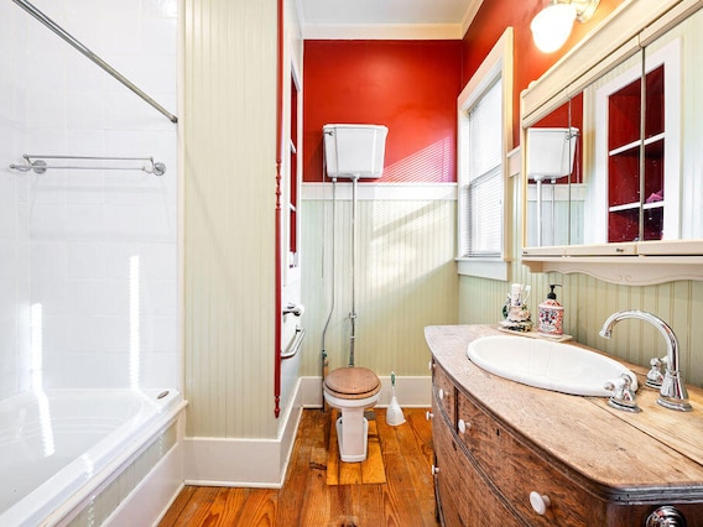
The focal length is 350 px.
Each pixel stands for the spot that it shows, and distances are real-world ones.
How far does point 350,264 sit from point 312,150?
898 mm

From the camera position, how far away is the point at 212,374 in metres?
1.72

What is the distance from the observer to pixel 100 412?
1606mm

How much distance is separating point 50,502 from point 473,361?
1.26m

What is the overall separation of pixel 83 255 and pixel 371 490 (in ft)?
5.98

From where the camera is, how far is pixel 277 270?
5.56 ft

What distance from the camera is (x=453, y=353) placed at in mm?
1195

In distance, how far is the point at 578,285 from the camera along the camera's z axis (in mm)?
1340

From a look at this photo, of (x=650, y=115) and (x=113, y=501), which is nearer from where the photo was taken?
(x=650, y=115)

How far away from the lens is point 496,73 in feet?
6.56

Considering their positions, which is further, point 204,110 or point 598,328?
point 204,110

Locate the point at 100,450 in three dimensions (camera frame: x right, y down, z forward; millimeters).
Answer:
(-862, 645, 1198)

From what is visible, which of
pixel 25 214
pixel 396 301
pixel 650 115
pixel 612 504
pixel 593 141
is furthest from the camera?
pixel 396 301

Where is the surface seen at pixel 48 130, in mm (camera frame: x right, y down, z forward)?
(-1481, -652, 1706)

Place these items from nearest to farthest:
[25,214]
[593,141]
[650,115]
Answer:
1. [650,115]
2. [593,141]
3. [25,214]

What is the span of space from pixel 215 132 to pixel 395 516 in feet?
6.40

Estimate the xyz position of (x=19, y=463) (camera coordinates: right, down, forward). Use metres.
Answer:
(-1.34, 0.81, 1.41)

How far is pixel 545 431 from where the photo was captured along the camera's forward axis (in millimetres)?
661

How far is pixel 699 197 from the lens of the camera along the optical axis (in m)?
0.80

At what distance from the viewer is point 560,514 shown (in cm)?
62

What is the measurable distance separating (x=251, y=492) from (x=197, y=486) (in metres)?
0.28

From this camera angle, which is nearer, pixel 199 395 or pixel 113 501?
pixel 113 501

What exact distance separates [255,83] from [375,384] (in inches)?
65.9
